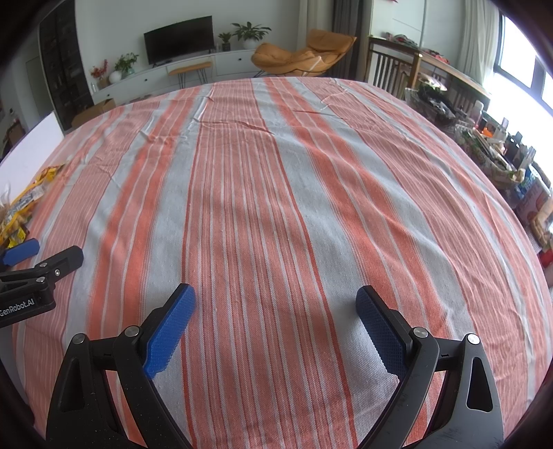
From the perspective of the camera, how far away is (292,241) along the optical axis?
14.4cm

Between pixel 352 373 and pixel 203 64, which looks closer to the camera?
pixel 352 373

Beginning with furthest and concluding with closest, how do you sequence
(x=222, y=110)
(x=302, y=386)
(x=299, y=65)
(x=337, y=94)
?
(x=299, y=65) > (x=337, y=94) > (x=222, y=110) > (x=302, y=386)

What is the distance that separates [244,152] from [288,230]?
108 millimetres

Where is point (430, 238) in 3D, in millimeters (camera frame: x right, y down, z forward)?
(131, 8, 144)

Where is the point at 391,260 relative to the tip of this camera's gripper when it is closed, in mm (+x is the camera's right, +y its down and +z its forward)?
(82, -14, 4)

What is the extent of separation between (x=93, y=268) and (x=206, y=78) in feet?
9.304

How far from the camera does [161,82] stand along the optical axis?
198.5 centimetres

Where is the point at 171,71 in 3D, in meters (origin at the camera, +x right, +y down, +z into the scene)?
(-1.243, -1.917, 1.840)

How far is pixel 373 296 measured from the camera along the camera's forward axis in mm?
96

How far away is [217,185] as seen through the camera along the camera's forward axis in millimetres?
180

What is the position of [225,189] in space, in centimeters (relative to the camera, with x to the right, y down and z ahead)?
(-4.1, -3.3, 17.6)

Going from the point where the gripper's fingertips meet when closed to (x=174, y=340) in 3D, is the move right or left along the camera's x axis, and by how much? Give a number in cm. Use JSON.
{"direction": "left", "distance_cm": 4.8}

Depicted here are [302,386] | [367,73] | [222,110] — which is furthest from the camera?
[367,73]

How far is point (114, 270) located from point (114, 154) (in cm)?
20.9

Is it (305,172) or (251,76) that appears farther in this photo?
(251,76)

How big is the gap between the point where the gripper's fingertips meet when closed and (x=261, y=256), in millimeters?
23

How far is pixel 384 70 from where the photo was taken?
4.771ft

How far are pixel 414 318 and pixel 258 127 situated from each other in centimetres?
25.5

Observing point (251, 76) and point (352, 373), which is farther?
point (251, 76)

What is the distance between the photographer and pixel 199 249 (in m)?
0.141

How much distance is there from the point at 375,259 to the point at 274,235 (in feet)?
0.239

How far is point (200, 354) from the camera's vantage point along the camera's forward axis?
0.100m

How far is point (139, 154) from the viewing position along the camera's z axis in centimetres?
22.3

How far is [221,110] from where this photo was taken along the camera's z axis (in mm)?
288

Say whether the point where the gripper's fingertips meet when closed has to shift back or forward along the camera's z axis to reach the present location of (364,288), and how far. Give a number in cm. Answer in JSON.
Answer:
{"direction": "back", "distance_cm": 2.4}

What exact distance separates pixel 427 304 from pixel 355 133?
21.7 cm
